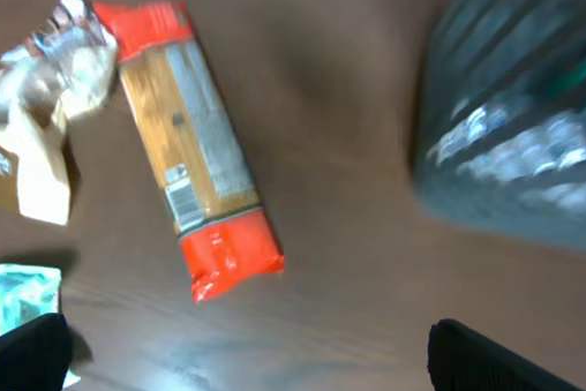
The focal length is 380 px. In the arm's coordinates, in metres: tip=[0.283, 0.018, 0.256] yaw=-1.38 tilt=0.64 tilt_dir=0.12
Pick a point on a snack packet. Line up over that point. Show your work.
Snack packet: pixel (194, 152)
Spot straight below the gripper: (233, 290)
Error right in the image ≈ -0.038 m
Error up in the image ≈ 0.126 m
Image right, in the arm's axes = (cos(yaw), sin(yaw)) = (cos(-1.38), sin(-1.38)) = (0.190, -0.982)
Image up, in the arm's axes = (-sin(yaw), cos(yaw)) = (0.982, 0.190)
Move = error right × image right + error up × image up = -0.038 × (0.190, -0.982) + 0.126 × (0.982, 0.190) = (0.117, 0.061) m
Target = tip + move = (0.283, 0.018) + (0.117, 0.061) = (0.400, 0.079) m
Length of the move = √(0.117² + 0.061²) = 0.132 m
Lined up before moving (within 0.02 m)? 0.132 ≥ 0.02, so no
